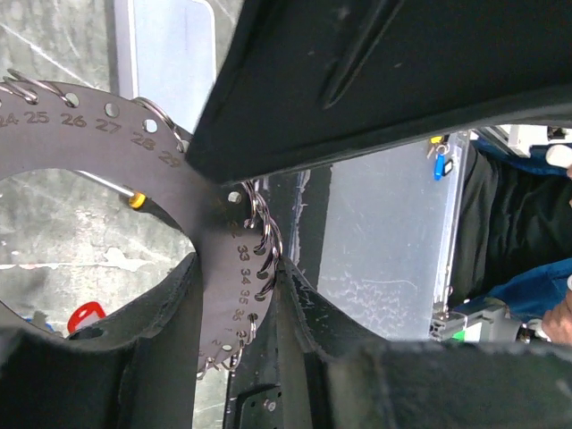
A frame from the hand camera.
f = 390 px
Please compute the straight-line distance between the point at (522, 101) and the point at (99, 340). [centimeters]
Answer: 8.4 centimeters.
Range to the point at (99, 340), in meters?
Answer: 0.070 meters.
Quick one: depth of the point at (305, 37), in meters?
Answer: 0.078 meters.
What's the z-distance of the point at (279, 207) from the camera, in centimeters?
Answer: 40.0 centimeters.
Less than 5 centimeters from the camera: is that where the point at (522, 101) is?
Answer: No.
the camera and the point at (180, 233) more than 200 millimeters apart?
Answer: Yes.
